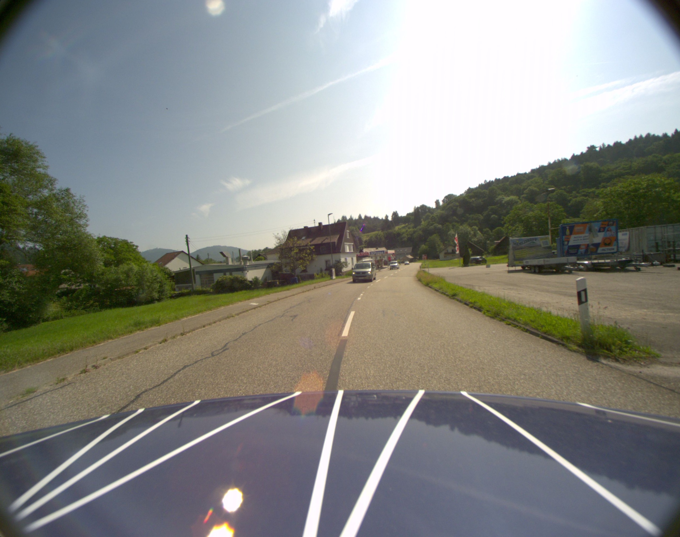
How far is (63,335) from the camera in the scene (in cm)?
1486

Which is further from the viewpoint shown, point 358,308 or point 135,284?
point 135,284

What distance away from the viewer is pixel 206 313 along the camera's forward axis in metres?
9.26

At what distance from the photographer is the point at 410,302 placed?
34.4 ft

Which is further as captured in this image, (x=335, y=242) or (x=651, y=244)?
(x=335, y=242)

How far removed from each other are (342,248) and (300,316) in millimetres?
34867

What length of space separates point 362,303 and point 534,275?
14.2m

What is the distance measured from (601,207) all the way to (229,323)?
6593 cm

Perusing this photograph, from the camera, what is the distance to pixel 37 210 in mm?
22471

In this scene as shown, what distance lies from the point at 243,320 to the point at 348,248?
3934 centimetres

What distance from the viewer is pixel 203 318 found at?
8622 millimetres

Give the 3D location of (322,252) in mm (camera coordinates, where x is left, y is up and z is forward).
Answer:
(3635, 3570, 44951)

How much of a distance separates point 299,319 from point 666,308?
1042 centimetres

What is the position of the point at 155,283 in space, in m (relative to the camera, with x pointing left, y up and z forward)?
(26.95, -1.78, 34.60)

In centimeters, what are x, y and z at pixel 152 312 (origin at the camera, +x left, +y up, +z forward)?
(1710, -369, 2159)

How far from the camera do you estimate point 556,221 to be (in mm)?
69498

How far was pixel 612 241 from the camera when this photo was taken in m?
19.7

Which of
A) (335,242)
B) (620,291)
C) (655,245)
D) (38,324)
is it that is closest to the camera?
(620,291)

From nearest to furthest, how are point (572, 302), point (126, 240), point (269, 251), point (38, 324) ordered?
point (572, 302) → point (38, 324) → point (126, 240) → point (269, 251)

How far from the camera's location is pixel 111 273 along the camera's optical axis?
33.3 m

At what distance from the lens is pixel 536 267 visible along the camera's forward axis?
1817 centimetres

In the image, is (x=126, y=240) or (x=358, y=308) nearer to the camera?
(x=358, y=308)

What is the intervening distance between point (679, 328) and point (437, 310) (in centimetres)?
508
